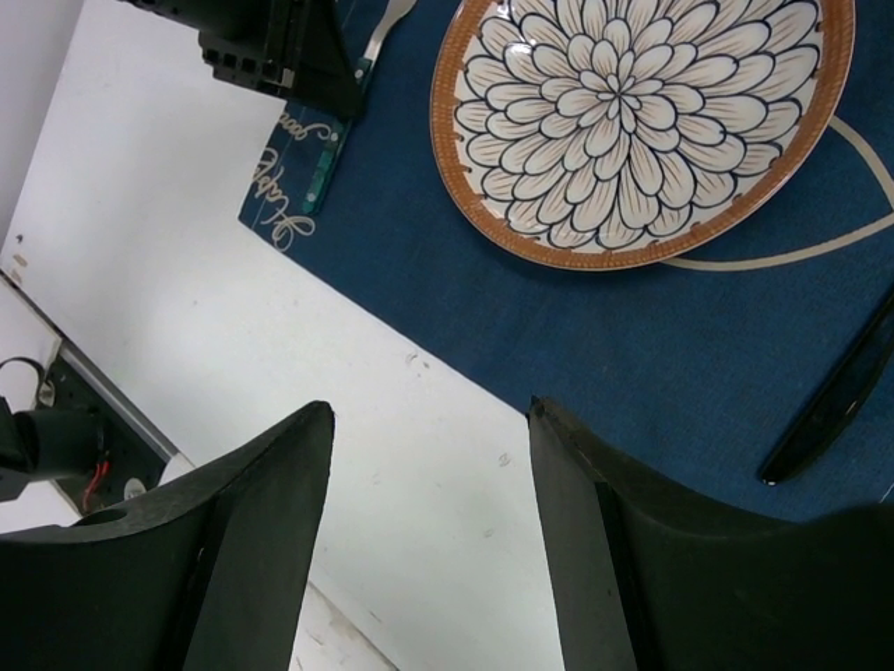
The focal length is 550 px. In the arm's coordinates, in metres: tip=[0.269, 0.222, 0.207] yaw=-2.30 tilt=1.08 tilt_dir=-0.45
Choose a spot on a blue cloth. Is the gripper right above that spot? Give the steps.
Blue cloth: pixel (690, 366)
Where the gripper would land: (590, 411)
Error right in the image: about 0.053 m
Error up in the image: about 0.022 m
Image right, in the arm's axes = (cos(yaw), sin(yaw)) = (cos(-2.30), sin(-2.30)) = (-0.666, -0.746)
Image up, in the arm's axes = (-sin(yaw), cos(yaw)) = (0.746, -0.666)
Move = error right * image right + error up * image up = 0.053 * (-0.666, -0.746) + 0.022 * (0.746, -0.666) = (-0.019, -0.054) m
Goal = tip + move = (0.269, 0.222) + (-0.019, -0.054) = (0.250, 0.168) m
Length of the move = sqrt((-0.019)^2 + (-0.054)^2) = 0.057 m
Lined up (within 0.02 m)? 0.057 >= 0.02, so no
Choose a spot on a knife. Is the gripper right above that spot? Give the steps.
Knife: pixel (845, 390)
Where the gripper would land: (590, 411)
Error right in the image: about 0.118 m
Error up in the image: about 0.008 m
Image right, in the arm's axes = (cos(yaw), sin(yaw)) = (cos(-2.30), sin(-2.30)) = (-0.666, -0.746)
Image up, in the arm's axes = (-sin(yaw), cos(yaw)) = (0.746, -0.666)
Move = error right * image right + error up * image up = 0.118 * (-0.666, -0.746) + 0.008 * (0.746, -0.666) = (-0.073, -0.093) m
Goal = tip + move = (0.269, 0.222) + (-0.073, -0.093) = (0.196, 0.129) m
Length of the move = sqrt((-0.073)^2 + (-0.093)^2) = 0.118 m
Lined up (within 0.02 m)? 0.118 >= 0.02, so no
